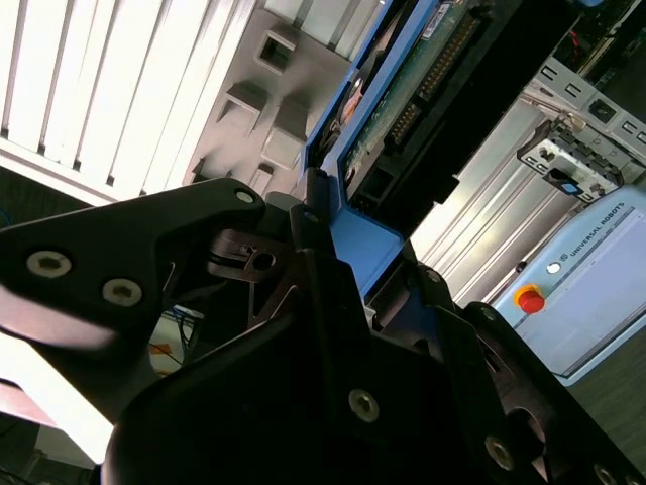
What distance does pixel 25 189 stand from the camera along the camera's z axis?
4.461ft

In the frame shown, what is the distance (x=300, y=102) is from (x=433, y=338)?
0.371 m

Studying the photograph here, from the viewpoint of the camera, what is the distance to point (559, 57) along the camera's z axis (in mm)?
259

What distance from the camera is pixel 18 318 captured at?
0.211ft

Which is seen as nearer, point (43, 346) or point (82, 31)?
point (43, 346)

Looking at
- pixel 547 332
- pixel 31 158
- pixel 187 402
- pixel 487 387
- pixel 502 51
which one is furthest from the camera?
pixel 547 332

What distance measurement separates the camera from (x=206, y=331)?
1324mm

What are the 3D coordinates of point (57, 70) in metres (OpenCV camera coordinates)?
(-0.278, -0.178, 0.415)

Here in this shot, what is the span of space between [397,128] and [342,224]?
1.37 inches

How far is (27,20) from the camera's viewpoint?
0.391 metres

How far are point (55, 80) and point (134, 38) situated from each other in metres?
0.102

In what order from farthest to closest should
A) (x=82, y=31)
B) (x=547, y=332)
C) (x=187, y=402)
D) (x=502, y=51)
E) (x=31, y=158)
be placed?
(x=547, y=332)
(x=31, y=158)
(x=82, y=31)
(x=502, y=51)
(x=187, y=402)

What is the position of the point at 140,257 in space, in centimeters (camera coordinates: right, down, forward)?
(-3.6, 0.3, 7.9)

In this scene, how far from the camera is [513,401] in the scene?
0.104 m

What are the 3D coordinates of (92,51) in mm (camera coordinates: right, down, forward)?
(-236, -194, 405)

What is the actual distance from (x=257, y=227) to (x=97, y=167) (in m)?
0.442

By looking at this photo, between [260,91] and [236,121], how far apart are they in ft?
0.138

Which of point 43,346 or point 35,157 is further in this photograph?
point 35,157

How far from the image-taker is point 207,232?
103 mm

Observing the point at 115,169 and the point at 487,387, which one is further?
the point at 115,169

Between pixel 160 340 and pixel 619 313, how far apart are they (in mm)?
1442

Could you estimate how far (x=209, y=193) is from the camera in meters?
0.108

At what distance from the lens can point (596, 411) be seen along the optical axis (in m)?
2.051
